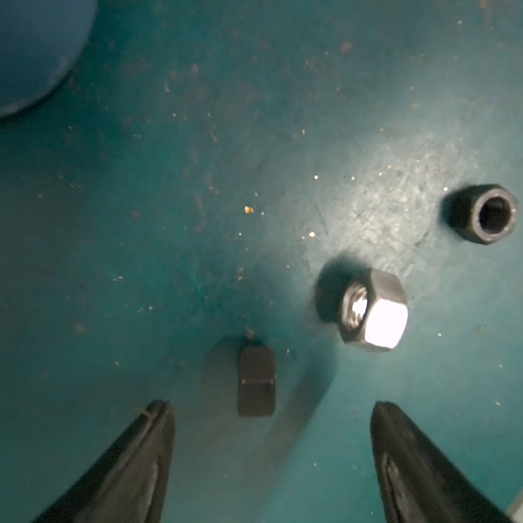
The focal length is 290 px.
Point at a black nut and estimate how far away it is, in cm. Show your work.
Position in the image: (256, 382)
Edges: (239, 381), (275, 381)
Size in the image = 275 − 239 = 36 px
Real size ≈ 1.2 cm
Distance from the camera = focal length × real size ÷ size in the image = 290 × 1.2 ÷ 36 = 9.7 cm
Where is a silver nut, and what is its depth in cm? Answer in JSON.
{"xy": [372, 310], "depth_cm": 8.9}
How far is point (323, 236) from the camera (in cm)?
10.6
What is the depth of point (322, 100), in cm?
9.8
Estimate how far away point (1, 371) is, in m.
0.102
